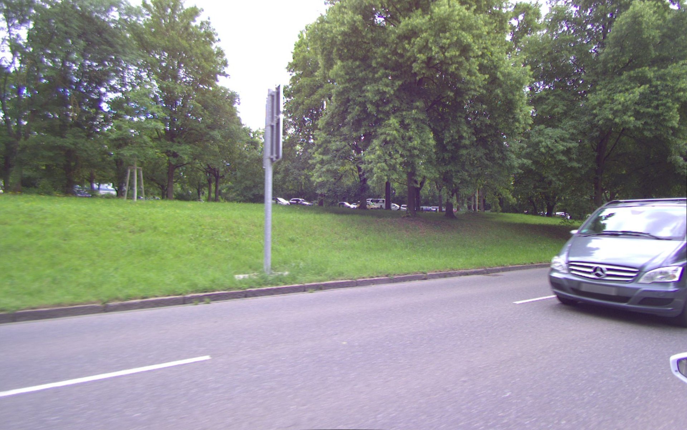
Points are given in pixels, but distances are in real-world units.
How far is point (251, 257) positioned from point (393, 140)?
727 centimetres

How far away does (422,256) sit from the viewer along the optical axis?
11.5 meters

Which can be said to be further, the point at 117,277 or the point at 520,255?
the point at 520,255

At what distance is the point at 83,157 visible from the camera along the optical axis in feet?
97.3

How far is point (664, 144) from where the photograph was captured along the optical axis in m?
16.8

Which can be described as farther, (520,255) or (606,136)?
(606,136)

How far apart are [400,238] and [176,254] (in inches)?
330

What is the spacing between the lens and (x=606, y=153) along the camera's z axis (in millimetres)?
24326

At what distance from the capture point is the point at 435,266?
10.3 metres

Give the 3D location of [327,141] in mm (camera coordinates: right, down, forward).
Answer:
(-898, -3603, 17334)

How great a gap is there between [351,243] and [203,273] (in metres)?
6.09

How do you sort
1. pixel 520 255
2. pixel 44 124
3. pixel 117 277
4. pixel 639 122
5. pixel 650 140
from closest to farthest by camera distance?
pixel 117 277 → pixel 520 255 → pixel 639 122 → pixel 650 140 → pixel 44 124

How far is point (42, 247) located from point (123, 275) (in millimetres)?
2834

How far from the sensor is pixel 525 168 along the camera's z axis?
19.0 meters

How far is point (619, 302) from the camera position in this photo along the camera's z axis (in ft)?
20.6

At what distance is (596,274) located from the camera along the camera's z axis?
626cm

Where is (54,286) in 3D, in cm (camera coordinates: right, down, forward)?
(-542, 123, 654)

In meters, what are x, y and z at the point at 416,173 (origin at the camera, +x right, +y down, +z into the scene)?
(2.99, -1.80, 14.98)

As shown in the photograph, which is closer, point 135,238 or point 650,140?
point 135,238

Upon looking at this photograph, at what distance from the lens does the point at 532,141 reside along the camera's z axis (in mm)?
18474

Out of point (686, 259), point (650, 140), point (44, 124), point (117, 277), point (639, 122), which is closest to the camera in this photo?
point (686, 259)

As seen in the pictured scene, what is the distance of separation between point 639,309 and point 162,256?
10.2 m

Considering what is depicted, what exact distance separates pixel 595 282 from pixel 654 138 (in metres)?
17.5
